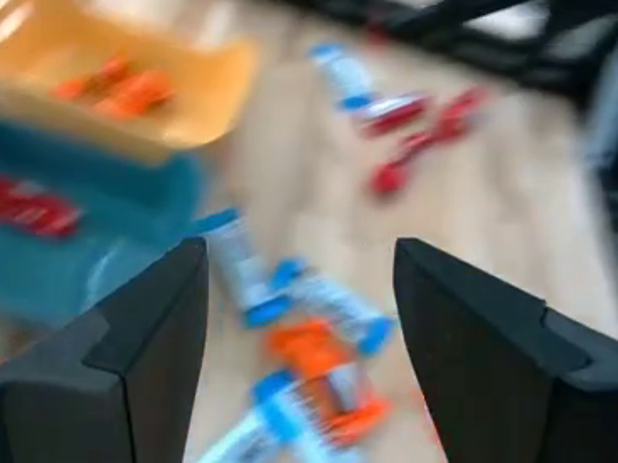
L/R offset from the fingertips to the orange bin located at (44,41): 20.0 cm to the left.
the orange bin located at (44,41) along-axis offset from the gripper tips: 40.0 cm.
